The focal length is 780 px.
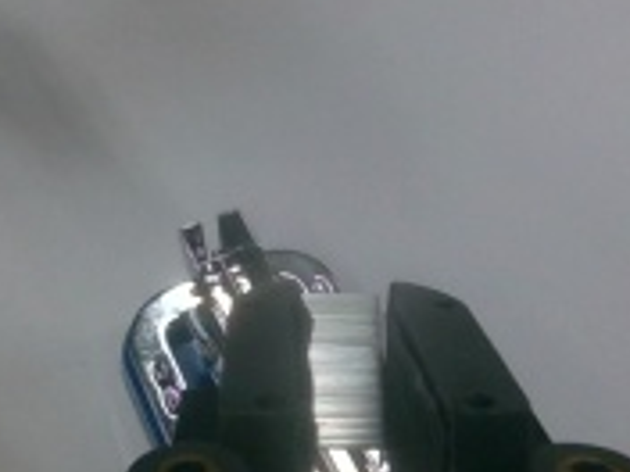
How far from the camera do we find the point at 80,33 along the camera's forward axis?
0.282 m

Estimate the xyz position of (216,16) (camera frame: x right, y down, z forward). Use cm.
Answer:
(-3.6, -8.0, 28.8)

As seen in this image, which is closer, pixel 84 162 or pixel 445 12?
pixel 84 162

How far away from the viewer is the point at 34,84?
266mm

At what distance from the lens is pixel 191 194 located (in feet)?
0.766

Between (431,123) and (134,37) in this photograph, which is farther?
(134,37)

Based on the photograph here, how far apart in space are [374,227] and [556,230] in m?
0.051

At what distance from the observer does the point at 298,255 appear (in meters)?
0.199

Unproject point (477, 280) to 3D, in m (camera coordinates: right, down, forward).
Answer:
(0.044, 0.012, 0.213)

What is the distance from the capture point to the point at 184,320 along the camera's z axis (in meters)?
0.184

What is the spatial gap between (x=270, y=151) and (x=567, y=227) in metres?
0.091

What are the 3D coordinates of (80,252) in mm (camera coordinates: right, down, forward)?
(-67, 5, 219)

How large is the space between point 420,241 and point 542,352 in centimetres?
4.6

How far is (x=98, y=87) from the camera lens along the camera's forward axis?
26.4cm

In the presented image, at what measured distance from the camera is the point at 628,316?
8.10 inches

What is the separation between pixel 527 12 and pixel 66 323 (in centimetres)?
19.3

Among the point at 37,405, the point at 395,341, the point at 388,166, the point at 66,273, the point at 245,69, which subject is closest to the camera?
the point at 395,341

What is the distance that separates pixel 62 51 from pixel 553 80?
0.552ft

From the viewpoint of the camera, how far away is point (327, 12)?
11.37 inches

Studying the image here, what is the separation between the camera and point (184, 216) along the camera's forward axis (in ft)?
0.748

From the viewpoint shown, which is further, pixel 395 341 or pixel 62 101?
pixel 62 101

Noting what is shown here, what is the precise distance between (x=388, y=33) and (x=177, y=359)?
0.154 m

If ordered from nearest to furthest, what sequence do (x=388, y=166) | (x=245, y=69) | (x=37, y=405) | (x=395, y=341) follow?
(x=395, y=341) → (x=37, y=405) → (x=388, y=166) → (x=245, y=69)
